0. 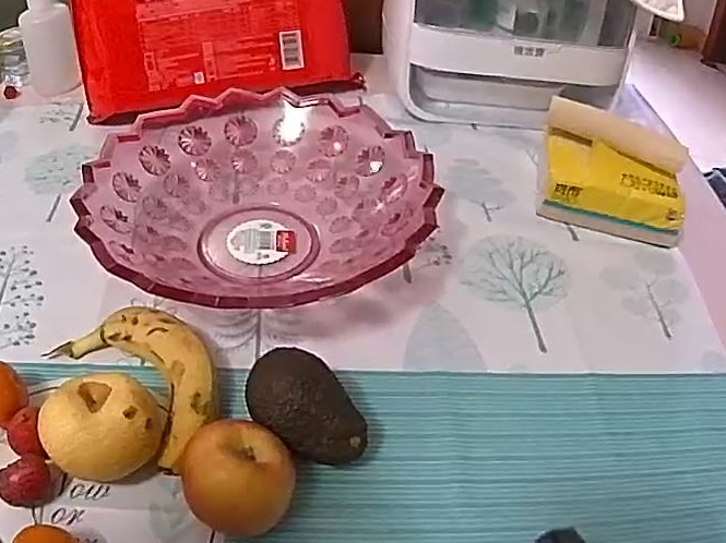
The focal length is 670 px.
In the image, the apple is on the left.
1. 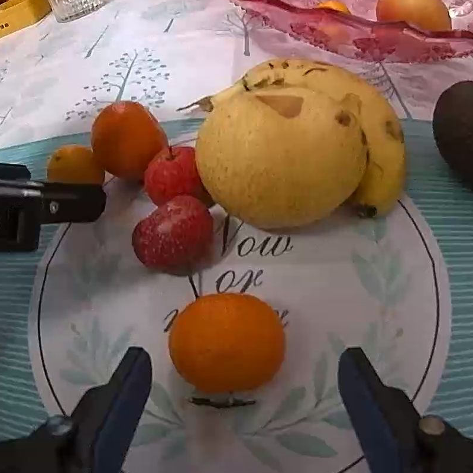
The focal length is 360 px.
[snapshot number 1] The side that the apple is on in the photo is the right.
